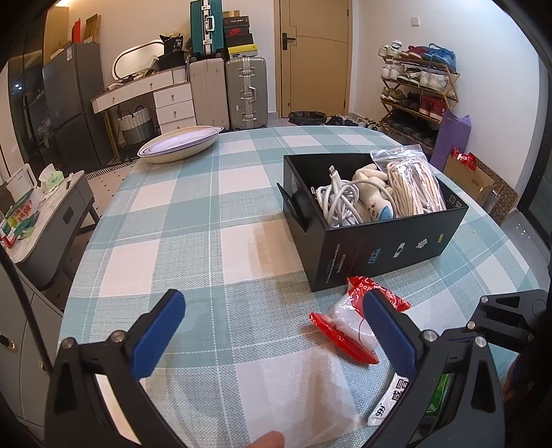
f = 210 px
The extra depth of point (202, 240) over point (296, 320) is 6.8 centimetres.
The extra depth of point (113, 119) over point (386, 179) is 128.2 centimetres.
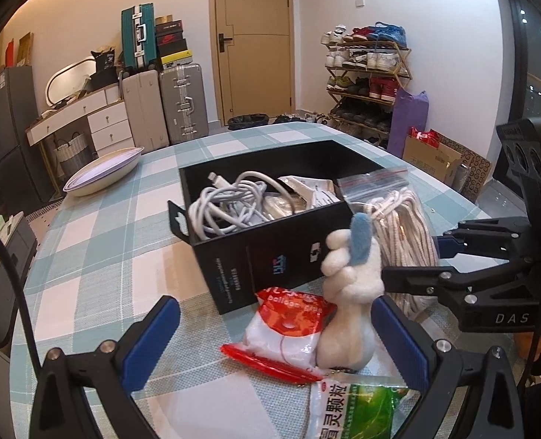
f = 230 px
The extra depth of point (273, 102) over point (186, 239) is 228.2 centimetres.
The extra depth of point (187, 257) over point (354, 191) is 6.2 centimetres.
